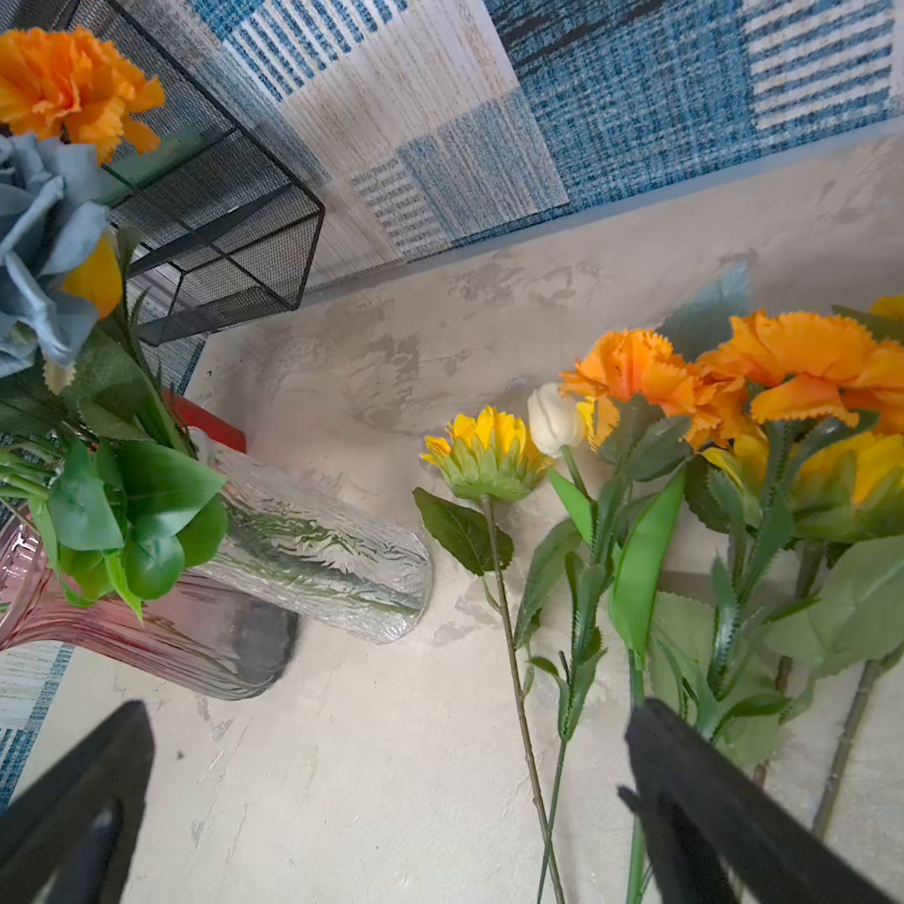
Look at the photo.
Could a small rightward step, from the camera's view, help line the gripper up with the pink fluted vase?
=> no
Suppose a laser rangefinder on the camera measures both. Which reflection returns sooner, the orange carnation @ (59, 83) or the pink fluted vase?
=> the orange carnation
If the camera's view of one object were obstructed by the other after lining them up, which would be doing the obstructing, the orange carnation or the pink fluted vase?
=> the orange carnation
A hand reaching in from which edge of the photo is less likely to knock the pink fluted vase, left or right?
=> right
